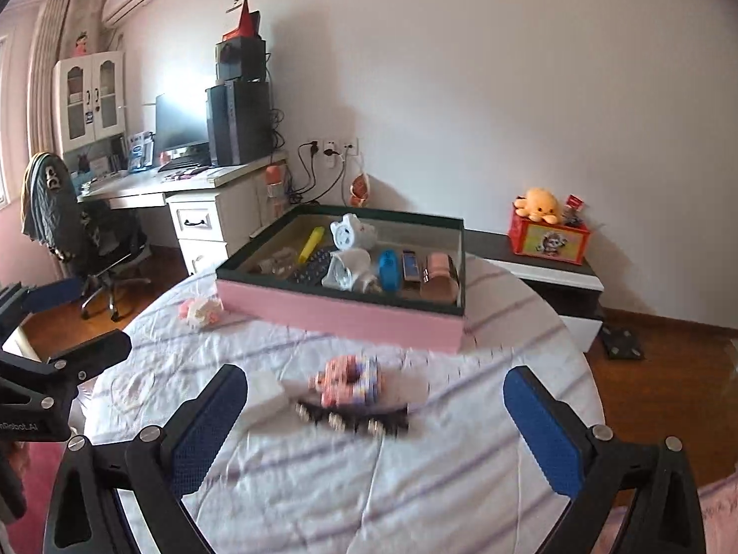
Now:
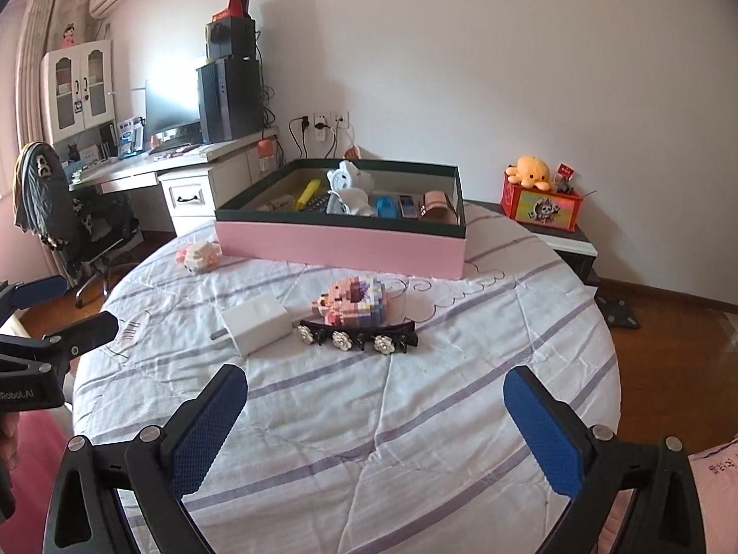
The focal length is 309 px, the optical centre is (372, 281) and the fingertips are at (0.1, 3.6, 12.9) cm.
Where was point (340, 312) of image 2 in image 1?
[336, 396]
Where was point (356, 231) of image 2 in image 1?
[355, 306]
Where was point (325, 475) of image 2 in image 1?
[316, 549]
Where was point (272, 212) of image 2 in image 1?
[272, 271]
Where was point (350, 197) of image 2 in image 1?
[352, 259]
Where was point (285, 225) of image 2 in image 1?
[285, 293]
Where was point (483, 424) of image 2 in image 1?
[460, 511]
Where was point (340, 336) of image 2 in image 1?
[335, 418]
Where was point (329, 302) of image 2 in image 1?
[326, 383]
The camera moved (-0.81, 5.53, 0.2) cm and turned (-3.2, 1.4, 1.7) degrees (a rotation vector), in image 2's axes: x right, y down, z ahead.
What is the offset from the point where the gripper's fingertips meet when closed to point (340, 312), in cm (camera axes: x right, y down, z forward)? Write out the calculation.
Match in image 1: (336, 396)
Lens distortion: too large to triangulate
Depth by eye: about 23.7 cm
Right of the camera = (x - centre x) * depth / focal length = (340 - 372) * 23.7 / 309 = -2.5 cm
Down from the camera = (y - centre y) * depth / focal length = (312 - 281) * 23.7 / 309 = 2.4 cm
From the fingertips = (right, down, depth) - fingertips = (-2.5, 2.4, 23.7) - (0.1, 3.6, 12.9) = (-2.6, -1.2, 10.8) cm
Between the fingers? no
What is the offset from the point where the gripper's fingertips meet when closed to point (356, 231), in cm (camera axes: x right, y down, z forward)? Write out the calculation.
Match in image 1: (355, 306)
Lens distortion: small
Corrected for the turn = (355, 306) rotated by (3.2, -1.4, -1.7) degrees = (348, 289)
Shift in y = 289 - 231 = 58 px
Pixels from centre = 289 - 281 = 8 px
Depth = (focal length * move down - pixels from centre * move ahead) / shift = (309 * 5.53 - 8 * 0.2) / 58 = (1708.77 - 1.6) / 58 = 1707.17 / 58 = 29.4 cm
Right of the camera = (x - centre x) * depth / focal length = (356 - 372) * 29.4 / 309 = -1.5 cm
Down from the camera = (y - centre y) * depth / focal length = (231 - 281) * 29.4 / 309 = -4.8 cm
From the fingertips = (right, down, depth) - fingertips = (-1.5, -4.8, 29.4) - (0.1, 3.6, 12.9) = (-1.6, -8.4, 16.5) cm
Between the fingers? no
